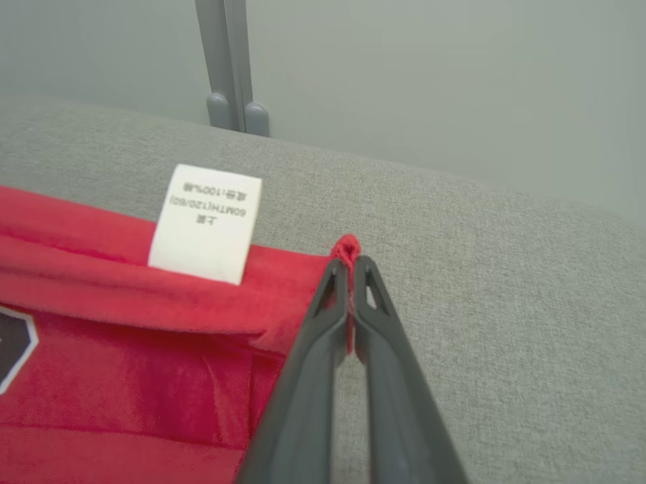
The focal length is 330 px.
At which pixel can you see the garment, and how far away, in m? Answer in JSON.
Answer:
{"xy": [76, 335], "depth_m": 0.154}

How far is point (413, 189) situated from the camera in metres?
0.269

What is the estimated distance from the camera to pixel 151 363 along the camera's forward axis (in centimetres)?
15.0

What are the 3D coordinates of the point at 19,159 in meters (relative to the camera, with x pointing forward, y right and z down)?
(0.235, -0.212, -0.058)

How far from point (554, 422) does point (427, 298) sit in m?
0.085

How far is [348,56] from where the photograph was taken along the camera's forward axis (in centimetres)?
47.4

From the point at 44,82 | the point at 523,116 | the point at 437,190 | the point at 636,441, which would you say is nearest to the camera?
the point at 636,441

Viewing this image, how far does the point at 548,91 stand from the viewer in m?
0.444

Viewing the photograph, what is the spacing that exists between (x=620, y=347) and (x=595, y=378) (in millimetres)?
34

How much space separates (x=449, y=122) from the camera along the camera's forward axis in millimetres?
512

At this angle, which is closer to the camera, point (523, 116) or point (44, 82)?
point (523, 116)

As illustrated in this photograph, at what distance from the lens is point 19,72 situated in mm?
623

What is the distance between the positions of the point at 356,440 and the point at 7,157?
0.292 m

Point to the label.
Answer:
(205,224)

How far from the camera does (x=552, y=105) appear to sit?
0.456 meters

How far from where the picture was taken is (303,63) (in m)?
0.496

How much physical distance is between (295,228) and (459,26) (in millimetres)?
387

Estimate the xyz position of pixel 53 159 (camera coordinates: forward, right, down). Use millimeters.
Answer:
(240, -191, -58)

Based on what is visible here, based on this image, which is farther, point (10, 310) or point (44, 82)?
point (44, 82)
